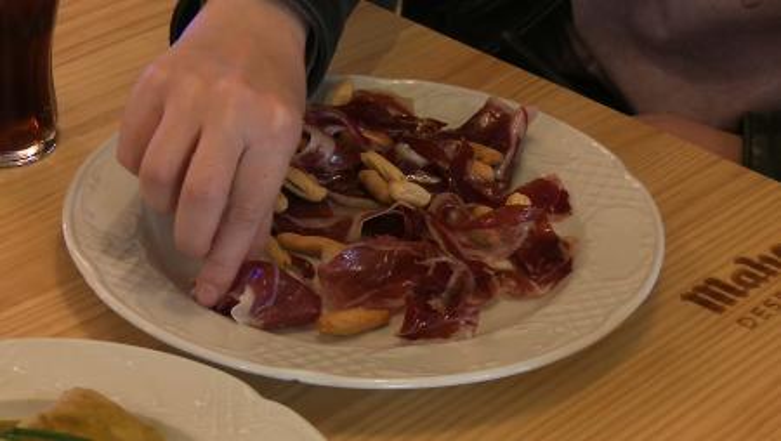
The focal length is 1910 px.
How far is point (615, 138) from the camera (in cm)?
102.7
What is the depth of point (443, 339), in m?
0.832
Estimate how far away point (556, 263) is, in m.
0.886
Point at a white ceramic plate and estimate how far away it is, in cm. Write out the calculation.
Location: (391, 358)
Edge pixels: (89, 280), (662, 254)
Size in pixels = sqrt((662 - 89)**2 + (280 - 254)**2) = 574 px
True size ~ 25.5 cm
Distance from the camera = focal length * true size / size in pixels = 1910 * 25.5 / 574 = 84.9 cm
